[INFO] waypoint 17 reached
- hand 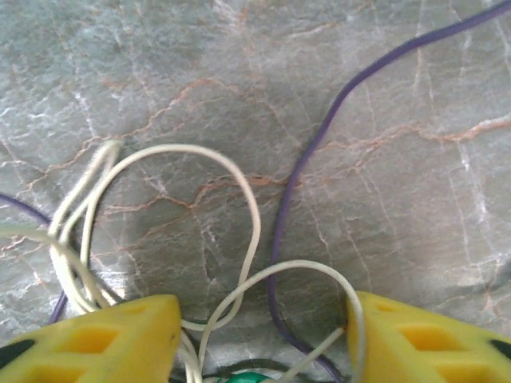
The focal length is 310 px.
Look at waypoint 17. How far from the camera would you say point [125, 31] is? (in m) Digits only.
0.08

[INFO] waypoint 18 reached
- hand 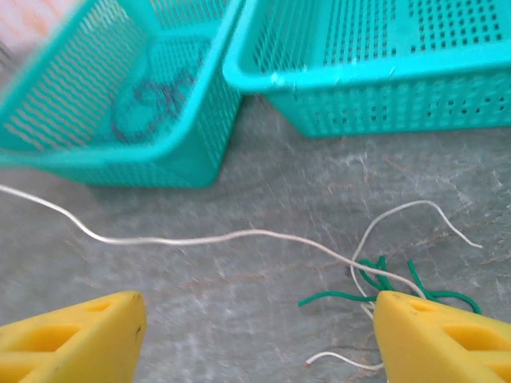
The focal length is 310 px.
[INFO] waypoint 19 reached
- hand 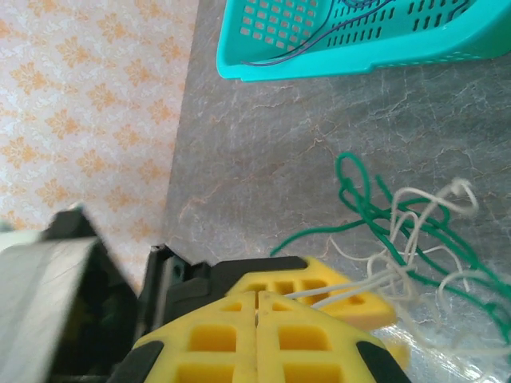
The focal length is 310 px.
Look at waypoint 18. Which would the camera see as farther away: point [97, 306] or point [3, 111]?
point [3, 111]

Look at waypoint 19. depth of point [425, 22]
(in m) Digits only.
0.25

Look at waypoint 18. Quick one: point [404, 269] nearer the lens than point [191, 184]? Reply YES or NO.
YES

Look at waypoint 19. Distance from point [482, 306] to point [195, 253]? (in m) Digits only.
0.44

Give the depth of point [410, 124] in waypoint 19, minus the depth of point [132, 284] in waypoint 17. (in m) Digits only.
0.16

